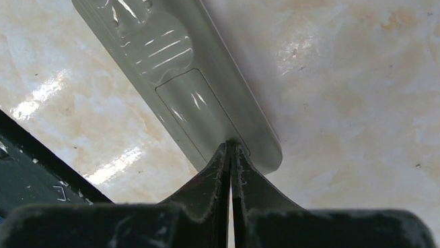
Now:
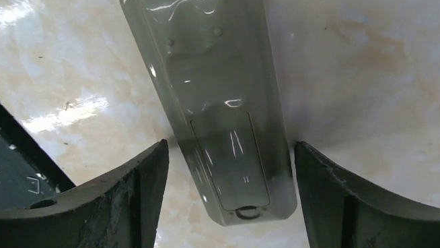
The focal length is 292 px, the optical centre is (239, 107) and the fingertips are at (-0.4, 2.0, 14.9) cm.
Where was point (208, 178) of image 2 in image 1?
[188, 141]
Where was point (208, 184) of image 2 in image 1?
[191, 146]
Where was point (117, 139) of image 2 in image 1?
[114, 133]
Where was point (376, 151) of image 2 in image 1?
[341, 87]
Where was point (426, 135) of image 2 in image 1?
[382, 59]
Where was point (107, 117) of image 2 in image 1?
[100, 114]
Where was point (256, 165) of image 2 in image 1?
[222, 113]
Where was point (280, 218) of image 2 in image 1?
[271, 170]
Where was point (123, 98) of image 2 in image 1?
[108, 93]
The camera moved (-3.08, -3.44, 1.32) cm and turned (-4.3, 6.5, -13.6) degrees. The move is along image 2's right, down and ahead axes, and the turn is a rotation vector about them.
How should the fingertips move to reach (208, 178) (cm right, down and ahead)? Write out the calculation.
In image 1: (188, 141)
Lens distortion: small
Without the rotation = (188, 141) rotated by (4.3, -6.5, 13.6) degrees = (149, 103)
Parallax in y = 103 - 178 = -75 px
Pixels from centre = 103 - 107 = -4 px
Depth = (focal length * move down - pixels from centre * move ahead) / parallax = (292 * (-3.44) - (-4) * 1.32) / (-75) = (-1004.48 - (-5.28)) / (-75) = -999.2 / (-75) = 13.3 cm
Right of the camera = (x - centre x) * depth / focal length = (208 - 239) * 13.3 / 292 = -1.4 cm
Down from the camera = (y - centre y) * depth / focal length = (178 - 107) * 13.3 / 292 = 3.2 cm
From the fingertips = (right, down, depth) - fingertips = (-1.4, 3.2, 13.3) - (-0.4, 2.0, 14.9) = (-1.0, 1.2, -1.6) cm
Would closing now pinch that exact spot? yes
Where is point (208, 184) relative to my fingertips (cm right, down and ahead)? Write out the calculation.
In image 1: (191, 146)
Lens distortion: small
Without the rotation = (191, 146) rotated by (4.3, -6.5, 13.6) degrees = (151, 108)
Parallax in y = 108 - 184 = -76 px
Pixels from centre = 108 - 107 = 1 px
Depth = (focal length * move down - pixels from centre * move ahead) / parallax = (292 * (-3.44) - 1 * 1.32) / (-76) = (-1004.48 - 1.32) / (-76) = -1005.8 / (-76) = 13.2 cm
Right of the camera = (x - centre x) * depth / focal length = (208 - 239) * 13.2 / 292 = -1.4 cm
Down from the camera = (y - centre y) * depth / focal length = (184 - 107) * 13.2 / 292 = 3.5 cm
From the fingertips = (right, down, depth) - fingertips = (-1.4, 3.5, 13.2) - (-0.4, 2.0, 14.9) = (-1.0, 1.5, -1.7) cm
Would closing now pinch that exact spot? yes
